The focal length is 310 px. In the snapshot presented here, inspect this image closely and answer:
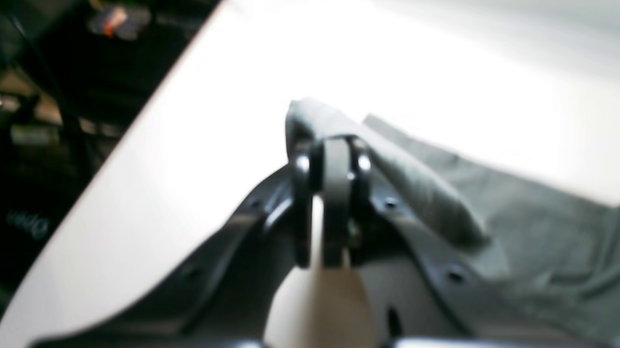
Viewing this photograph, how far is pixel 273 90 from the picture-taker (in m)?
0.476

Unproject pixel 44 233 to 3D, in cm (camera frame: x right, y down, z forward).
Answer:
(-67.2, 15.2, 81.3)

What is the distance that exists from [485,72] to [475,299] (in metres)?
0.504

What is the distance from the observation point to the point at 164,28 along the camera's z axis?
0.950 meters

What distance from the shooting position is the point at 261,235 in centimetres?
7.8

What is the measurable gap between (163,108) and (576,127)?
22.92 inches

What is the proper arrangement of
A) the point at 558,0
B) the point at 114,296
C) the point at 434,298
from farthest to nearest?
1. the point at 558,0
2. the point at 114,296
3. the point at 434,298

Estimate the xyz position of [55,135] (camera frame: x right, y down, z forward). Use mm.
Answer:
(-444, -67, 562)

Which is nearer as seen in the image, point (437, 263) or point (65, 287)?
point (437, 263)

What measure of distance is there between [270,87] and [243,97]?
4.3 centimetres

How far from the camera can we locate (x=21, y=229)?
822 mm

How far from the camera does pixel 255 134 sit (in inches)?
17.10

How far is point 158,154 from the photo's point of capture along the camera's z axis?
1.410 feet

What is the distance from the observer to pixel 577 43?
482 millimetres

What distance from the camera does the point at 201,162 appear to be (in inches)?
16.46

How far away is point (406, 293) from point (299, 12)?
1.953 ft

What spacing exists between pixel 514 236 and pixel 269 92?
374 millimetres

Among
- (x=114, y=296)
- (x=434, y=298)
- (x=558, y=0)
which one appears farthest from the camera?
(x=558, y=0)

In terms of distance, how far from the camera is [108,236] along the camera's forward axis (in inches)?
14.77

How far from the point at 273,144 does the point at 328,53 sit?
196 millimetres

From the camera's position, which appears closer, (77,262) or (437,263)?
(437,263)

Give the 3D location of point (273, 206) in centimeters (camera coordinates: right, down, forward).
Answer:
(-1.0, 0.9, 8.6)

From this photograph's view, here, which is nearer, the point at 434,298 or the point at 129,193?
the point at 434,298
